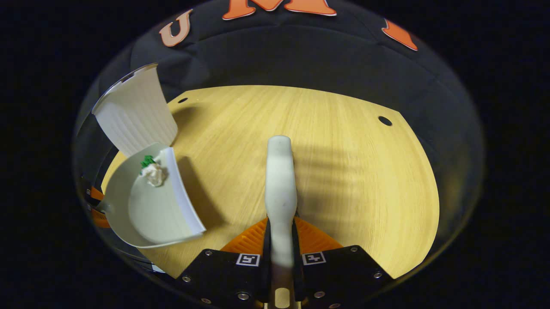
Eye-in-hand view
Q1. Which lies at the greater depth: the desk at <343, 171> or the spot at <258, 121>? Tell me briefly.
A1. The spot at <258, 121> is deeper.

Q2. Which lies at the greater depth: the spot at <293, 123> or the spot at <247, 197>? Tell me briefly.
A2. The spot at <293, 123> is deeper.

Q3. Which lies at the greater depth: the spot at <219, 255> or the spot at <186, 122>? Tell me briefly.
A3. The spot at <186, 122> is deeper.

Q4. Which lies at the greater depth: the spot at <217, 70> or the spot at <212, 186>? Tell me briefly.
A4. The spot at <217, 70> is deeper.

